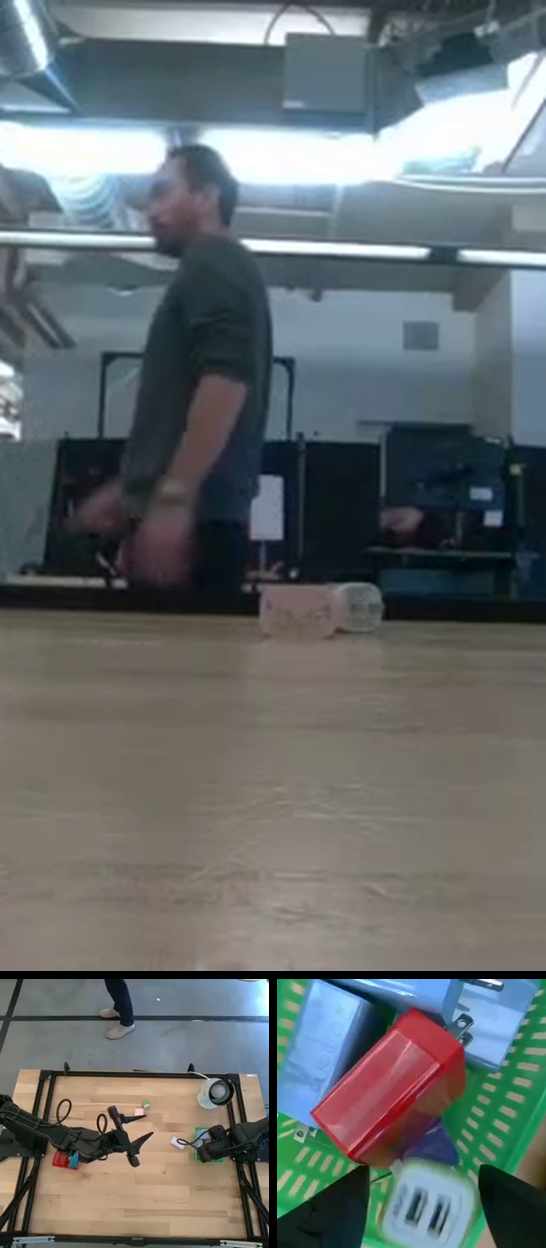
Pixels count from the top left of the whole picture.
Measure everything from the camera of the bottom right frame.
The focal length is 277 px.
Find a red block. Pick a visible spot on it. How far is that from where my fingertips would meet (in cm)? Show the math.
Where the fingertips would meet: pixel (427, 1177), depth ≈ 10.9 cm
Red block: pixel (389, 1080), depth ≈ 8.7 cm
Forward = object depth − fingertip depth = 8.7 − 10.9 = -2.2 cm
Right of the fingertips ≈ -1.4 cm
Down from the fingertips ≈ -3.4 cm
Straight-line distance = √(forward² + right² + down²) = √((-2.2)² + (-1.4)² + (-3.4)²) = 4.3 cm
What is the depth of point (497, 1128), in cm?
12.5
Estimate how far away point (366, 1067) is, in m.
0.088
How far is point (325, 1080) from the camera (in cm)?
10.4
